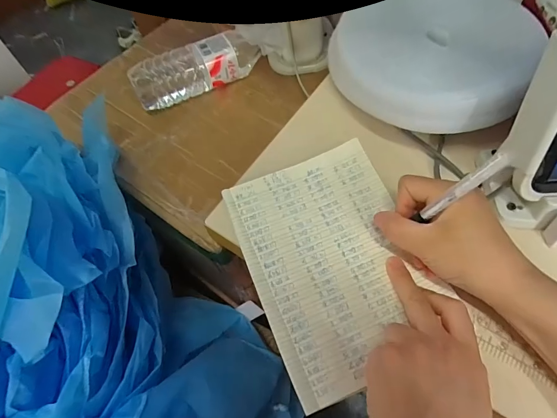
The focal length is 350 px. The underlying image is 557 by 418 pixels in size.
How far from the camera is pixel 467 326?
0.250 metres

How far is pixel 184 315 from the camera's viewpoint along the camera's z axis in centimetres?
51.6

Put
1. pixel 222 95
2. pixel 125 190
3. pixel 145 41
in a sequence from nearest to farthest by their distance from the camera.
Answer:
1. pixel 125 190
2. pixel 222 95
3. pixel 145 41

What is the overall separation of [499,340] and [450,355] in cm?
8.1

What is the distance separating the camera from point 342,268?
0.311m

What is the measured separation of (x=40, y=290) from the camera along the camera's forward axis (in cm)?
24.7

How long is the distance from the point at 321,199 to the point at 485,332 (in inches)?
7.03

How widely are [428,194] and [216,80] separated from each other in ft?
1.225

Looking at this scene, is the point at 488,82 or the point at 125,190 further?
the point at 125,190

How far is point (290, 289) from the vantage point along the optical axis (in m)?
0.303

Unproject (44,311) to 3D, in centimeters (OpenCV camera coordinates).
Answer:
(-17.2, 7.5, 25.4)

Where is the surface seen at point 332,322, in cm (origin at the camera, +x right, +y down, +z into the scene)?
(4.5, 9.5, 28.9)

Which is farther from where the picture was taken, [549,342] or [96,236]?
[96,236]

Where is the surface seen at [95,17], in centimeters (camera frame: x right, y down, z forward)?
(-98.3, -102.5, 185.5)

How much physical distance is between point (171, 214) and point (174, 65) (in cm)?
24.0

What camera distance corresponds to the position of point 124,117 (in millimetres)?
525

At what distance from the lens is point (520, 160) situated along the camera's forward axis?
11.31 inches

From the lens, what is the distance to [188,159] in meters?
0.467

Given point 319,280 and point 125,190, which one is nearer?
point 319,280

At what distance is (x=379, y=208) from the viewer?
336 mm

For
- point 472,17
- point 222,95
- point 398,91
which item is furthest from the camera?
point 222,95

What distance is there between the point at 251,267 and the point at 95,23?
2101 mm

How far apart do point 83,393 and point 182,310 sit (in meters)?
0.211
